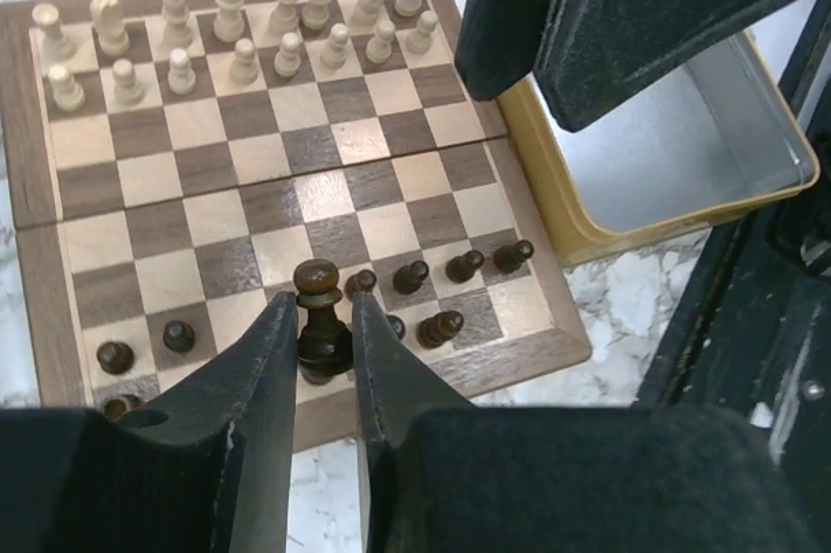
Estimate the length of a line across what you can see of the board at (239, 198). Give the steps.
Actual span ≈ 28.7 cm
Opposite edges: (17, 223), (520, 168)
Apparent span = √((520 - 17)² + (223 - 168)²) = 506 px
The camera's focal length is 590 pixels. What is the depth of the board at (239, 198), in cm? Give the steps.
Distance from the camera = focal length × actual span / apparent span = 590 × 28.7 / 506 = 33.5 cm
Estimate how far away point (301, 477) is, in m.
0.312
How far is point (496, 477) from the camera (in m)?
0.032
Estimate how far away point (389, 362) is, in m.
0.097
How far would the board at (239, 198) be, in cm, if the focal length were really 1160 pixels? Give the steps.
Distance from the camera = focal length × actual span / apparent span = 1160 × 28.7 / 506 = 65.8 cm
